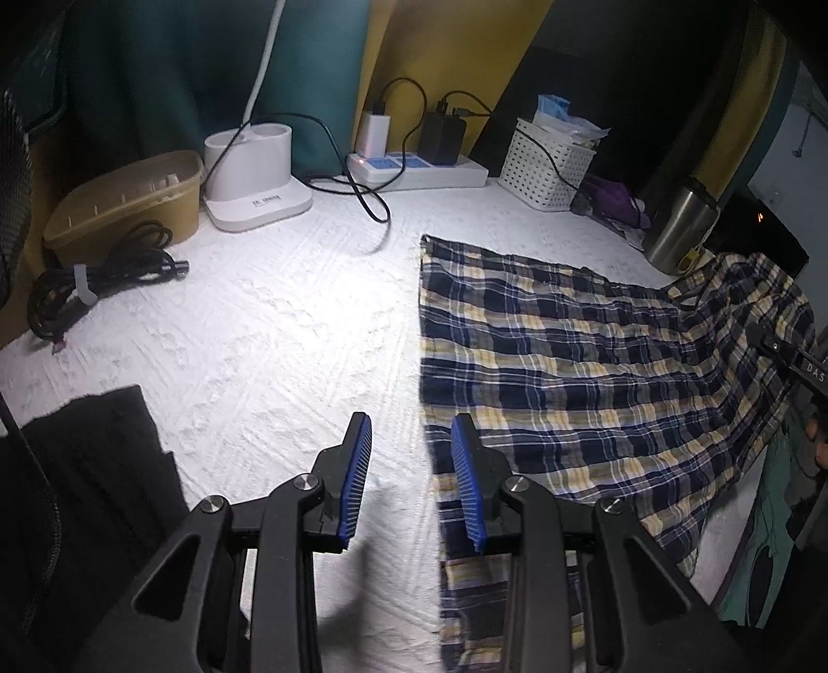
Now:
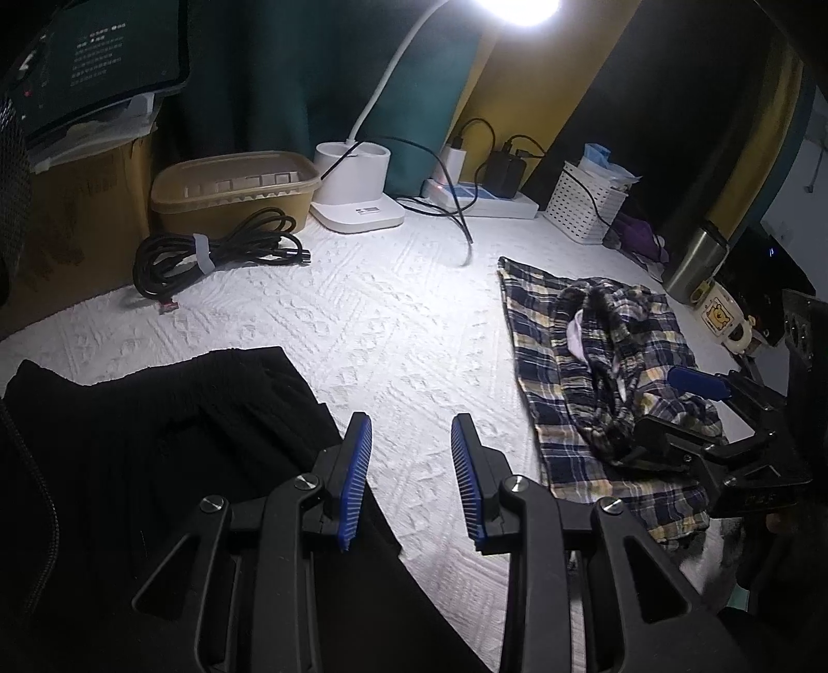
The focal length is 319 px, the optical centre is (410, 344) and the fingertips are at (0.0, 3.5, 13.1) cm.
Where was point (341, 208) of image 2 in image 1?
[235, 203]
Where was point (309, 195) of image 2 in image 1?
[191, 197]
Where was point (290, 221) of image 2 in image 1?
[167, 232]
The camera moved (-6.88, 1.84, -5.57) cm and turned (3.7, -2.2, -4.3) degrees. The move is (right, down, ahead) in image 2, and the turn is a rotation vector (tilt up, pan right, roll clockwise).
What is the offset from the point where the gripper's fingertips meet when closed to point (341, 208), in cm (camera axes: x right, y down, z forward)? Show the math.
Same point in image 1: (235, 203)
Lens distortion: too large to triangulate
Depth ≈ 31.5 cm
Right of the camera ≈ -7.5 cm
Down from the camera ≈ -14.6 cm
From the fingertips = (right, down, depth) - fingertips = (-7.5, -14.6, 31.5) - (0.0, 3.5, 13.1) = (-7.5, -18.1, 18.4) cm
Between the fingers? no
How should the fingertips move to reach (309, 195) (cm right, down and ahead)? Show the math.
Same point in image 1: (191, 197)
Lens distortion: too large to triangulate
Depth ≈ 26.4 cm
Right of the camera ≈ -9.5 cm
Down from the camera ≈ -13.9 cm
From the fingertips = (right, down, depth) - fingertips = (-9.5, -13.9, 26.4) - (0.0, 3.5, 13.1) = (-9.5, -17.4, 13.3) cm
Between the fingers? no
